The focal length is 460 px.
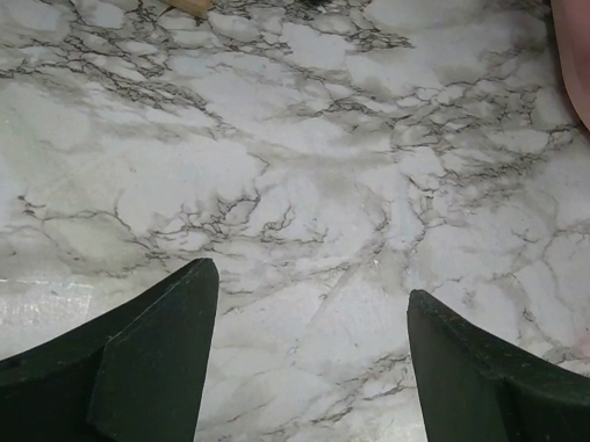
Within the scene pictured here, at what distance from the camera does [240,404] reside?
28.6cm

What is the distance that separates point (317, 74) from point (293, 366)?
23.1cm

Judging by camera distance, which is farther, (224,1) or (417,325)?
(224,1)

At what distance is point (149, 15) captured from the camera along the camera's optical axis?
350 millimetres

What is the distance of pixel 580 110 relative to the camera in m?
0.443

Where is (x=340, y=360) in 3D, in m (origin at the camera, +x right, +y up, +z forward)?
(0.032, -0.098, 0.314)

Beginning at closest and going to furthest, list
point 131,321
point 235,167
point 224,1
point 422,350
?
point 131,321, point 422,350, point 235,167, point 224,1

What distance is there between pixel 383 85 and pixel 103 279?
272 mm

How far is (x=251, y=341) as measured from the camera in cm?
30.0

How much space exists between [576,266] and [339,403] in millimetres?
266

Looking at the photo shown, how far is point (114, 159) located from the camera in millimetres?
310

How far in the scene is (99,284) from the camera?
284 millimetres

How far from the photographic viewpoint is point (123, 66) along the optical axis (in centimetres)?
33.1

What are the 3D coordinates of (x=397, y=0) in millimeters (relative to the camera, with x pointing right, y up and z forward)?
(97, 208, 432)

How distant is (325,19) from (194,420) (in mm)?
360

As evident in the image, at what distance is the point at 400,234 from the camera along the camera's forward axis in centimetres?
35.8

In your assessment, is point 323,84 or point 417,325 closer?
point 417,325

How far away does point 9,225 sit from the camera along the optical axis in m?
0.280

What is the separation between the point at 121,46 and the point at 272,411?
27.3 cm

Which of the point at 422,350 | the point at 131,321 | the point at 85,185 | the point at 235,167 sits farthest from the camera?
the point at 235,167

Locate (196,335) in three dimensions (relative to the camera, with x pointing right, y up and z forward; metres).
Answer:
(-0.028, -0.032, 0.129)

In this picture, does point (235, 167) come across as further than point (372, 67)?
No

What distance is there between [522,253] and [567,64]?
0.213 m
